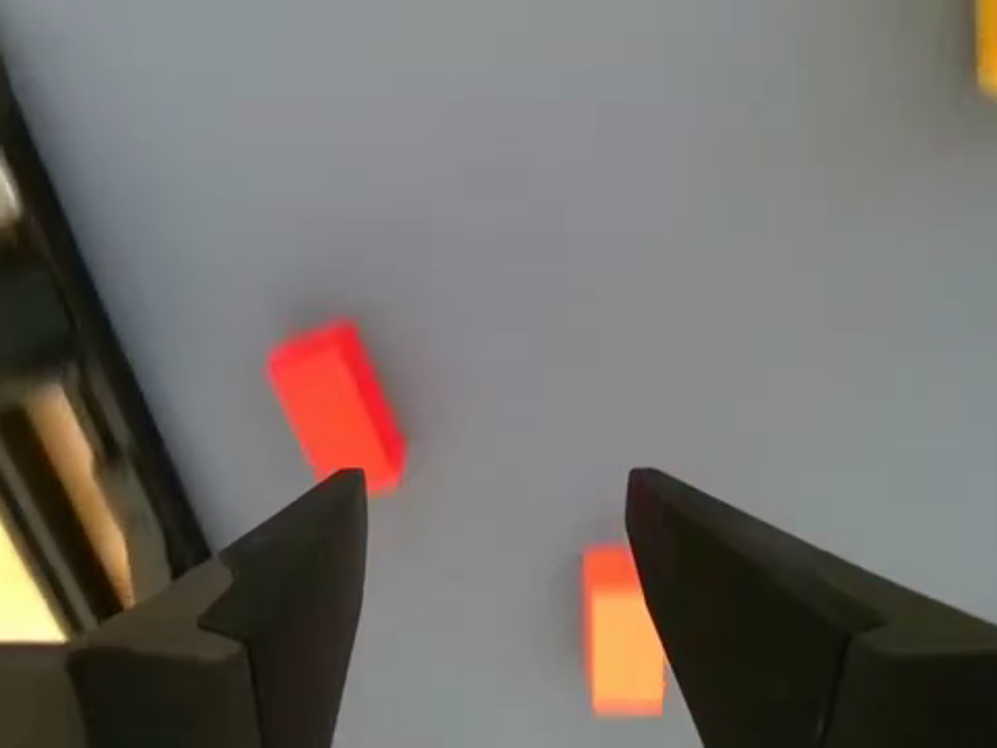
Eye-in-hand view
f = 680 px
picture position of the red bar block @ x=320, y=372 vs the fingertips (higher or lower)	higher
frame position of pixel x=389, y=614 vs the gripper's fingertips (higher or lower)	lower
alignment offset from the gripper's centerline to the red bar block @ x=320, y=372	left by 52mm, down by 25mm
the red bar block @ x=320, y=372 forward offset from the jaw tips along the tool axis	133mm
